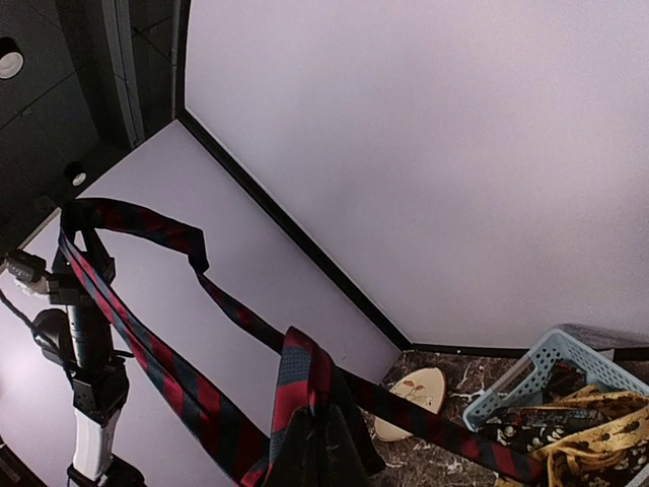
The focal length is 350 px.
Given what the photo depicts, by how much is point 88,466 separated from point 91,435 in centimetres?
9.4

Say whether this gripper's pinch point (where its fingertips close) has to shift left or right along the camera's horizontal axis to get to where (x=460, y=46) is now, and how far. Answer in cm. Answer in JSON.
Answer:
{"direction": "right", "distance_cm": 16.3}

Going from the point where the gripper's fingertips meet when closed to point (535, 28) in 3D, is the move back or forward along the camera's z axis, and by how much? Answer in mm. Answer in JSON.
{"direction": "forward", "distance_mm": 154}

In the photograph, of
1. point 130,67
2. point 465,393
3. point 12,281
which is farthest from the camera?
point 130,67

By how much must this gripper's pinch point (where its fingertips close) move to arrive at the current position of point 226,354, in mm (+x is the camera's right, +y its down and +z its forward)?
(-223, 227, 735)

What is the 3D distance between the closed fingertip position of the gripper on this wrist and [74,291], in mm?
355

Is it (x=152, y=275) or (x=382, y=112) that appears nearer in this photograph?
(x=382, y=112)

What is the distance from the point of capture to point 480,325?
0.66 m

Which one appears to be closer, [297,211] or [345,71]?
[345,71]

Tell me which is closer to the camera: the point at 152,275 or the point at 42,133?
the point at 152,275

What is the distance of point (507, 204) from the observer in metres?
0.43

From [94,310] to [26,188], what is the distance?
10.650 ft

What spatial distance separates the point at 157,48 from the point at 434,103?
10.270 ft

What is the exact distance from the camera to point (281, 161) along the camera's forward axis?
30.68 inches

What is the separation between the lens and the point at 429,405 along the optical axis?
65.8cm

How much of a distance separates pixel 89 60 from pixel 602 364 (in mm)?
3487

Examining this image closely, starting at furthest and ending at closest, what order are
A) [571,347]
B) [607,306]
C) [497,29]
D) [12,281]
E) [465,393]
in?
1. [12,281]
2. [465,393]
3. [571,347]
4. [607,306]
5. [497,29]

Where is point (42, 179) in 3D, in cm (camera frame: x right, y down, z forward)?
(-262.5, -62.4, 259.2)

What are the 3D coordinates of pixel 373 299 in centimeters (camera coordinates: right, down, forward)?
(16.4, 15.6, 95.3)

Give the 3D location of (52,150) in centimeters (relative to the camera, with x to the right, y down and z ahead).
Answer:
(-247.1, -87.7, 254.3)

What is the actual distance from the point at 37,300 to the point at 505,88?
104.3 centimetres

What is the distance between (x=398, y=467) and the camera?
581 millimetres

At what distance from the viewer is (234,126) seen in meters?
0.80

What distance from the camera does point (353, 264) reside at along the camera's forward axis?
2.906 ft

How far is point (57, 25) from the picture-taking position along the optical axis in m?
1.78

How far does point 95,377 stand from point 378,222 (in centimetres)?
56.4

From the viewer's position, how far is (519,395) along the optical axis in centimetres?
46.6
